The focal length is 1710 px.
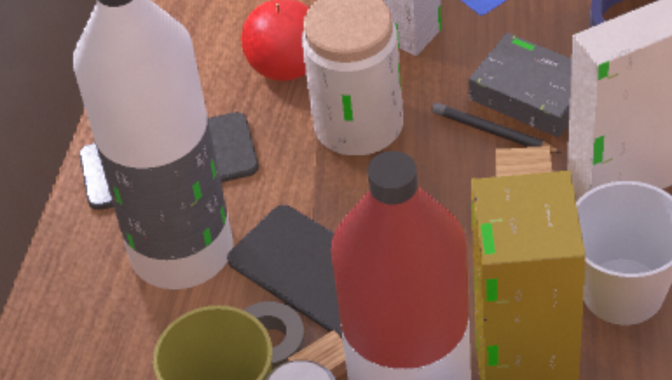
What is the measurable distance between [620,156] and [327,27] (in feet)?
0.842

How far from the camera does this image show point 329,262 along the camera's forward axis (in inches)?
54.55

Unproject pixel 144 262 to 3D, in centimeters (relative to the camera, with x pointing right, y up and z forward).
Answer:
(-15.5, -5.8, 137.5)

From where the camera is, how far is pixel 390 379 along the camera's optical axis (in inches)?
45.39

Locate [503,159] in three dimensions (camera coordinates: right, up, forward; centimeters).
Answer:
(13.7, 2.5, 139.3)

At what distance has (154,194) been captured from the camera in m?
1.297

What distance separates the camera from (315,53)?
54.59 inches

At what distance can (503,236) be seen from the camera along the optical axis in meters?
1.141

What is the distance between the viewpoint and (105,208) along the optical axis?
1.449m

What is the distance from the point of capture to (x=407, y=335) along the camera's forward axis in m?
1.110

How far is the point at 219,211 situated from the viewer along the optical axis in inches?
53.53

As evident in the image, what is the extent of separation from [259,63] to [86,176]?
0.591ft

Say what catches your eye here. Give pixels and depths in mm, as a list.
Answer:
- cup (630,244): 1358 mm
